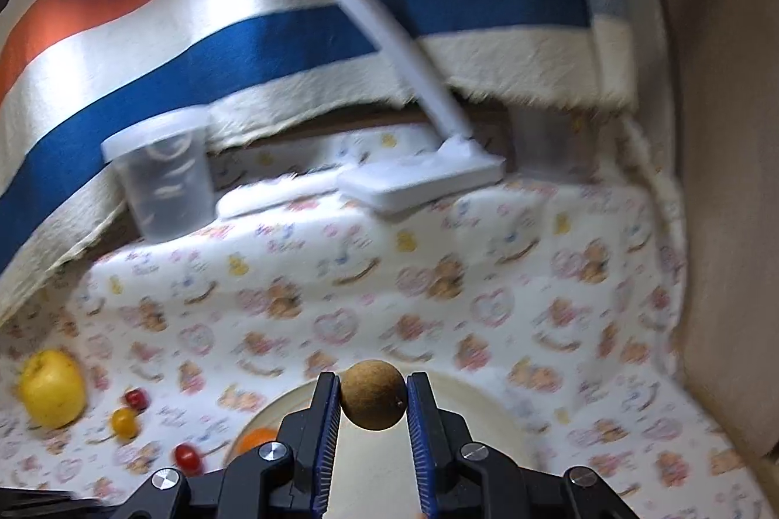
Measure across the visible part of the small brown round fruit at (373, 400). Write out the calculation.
True size: about 2.5 cm
Opposite edges: (371, 359), (376, 431)
Size in pixels = sqrt((376 - 371)^2 + (431 - 359)^2) = 72 px
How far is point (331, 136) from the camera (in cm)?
33.9
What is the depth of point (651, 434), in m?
0.204
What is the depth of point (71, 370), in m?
0.273
